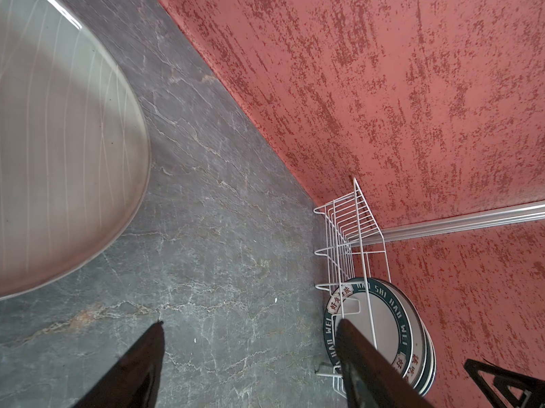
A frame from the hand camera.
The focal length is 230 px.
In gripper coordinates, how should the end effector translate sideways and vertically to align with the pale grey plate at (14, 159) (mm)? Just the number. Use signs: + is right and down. -156, -43
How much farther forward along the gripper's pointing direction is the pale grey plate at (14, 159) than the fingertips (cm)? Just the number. 9.0
